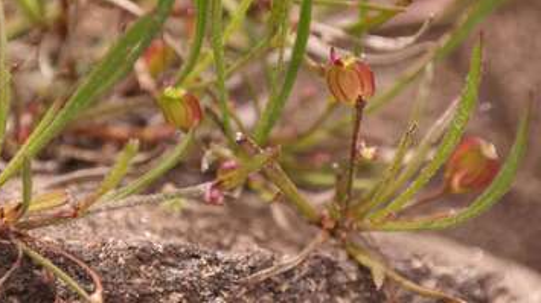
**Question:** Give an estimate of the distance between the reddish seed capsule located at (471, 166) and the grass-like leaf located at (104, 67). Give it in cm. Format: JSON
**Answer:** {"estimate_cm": 4.2}

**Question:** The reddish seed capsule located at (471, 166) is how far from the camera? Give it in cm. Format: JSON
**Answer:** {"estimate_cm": 15.2}

